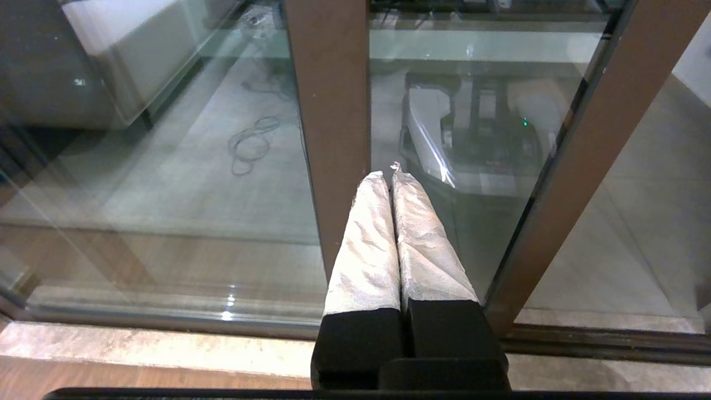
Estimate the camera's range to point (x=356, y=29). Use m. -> 0.303 m
